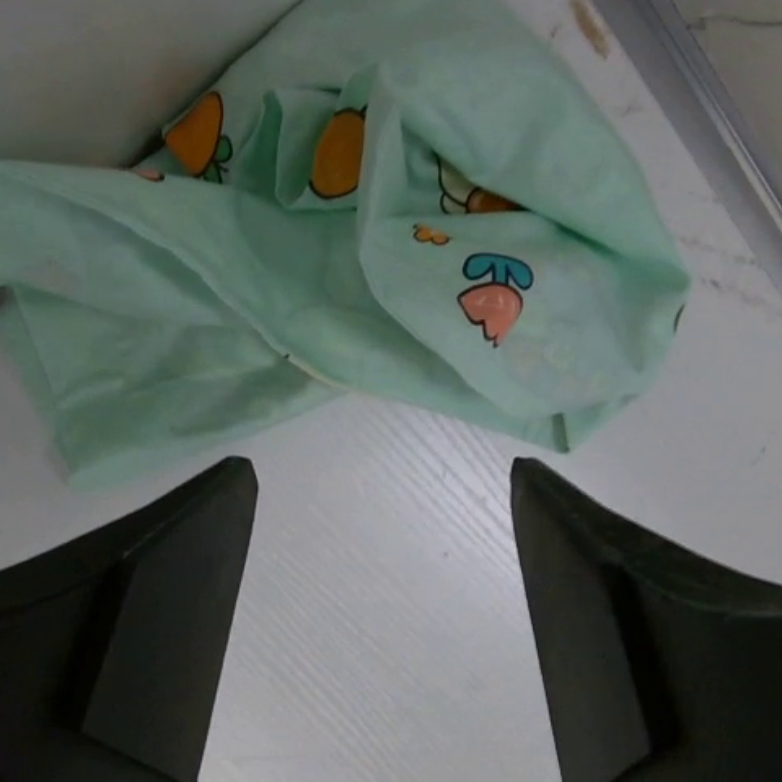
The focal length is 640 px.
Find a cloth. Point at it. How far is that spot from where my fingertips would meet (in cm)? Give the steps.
Where the fingertips would meet: pixel (378, 469), depth ≈ 14.9 cm
Cloth: pixel (369, 245), depth ≈ 21.0 cm
Forward = object depth − fingertip depth = 21.0 − 14.9 = 6.1 cm
Right of the fingertips ≈ -0.6 cm
Down from the fingertips ≈ -6.7 cm
Distance = √(forward² + right² + down²) = √(6.1² + (-0.6)² + (-6.7)²) = 9.1 cm
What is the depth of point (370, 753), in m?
0.295
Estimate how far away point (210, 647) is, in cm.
11.3
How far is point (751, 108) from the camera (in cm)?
32.7
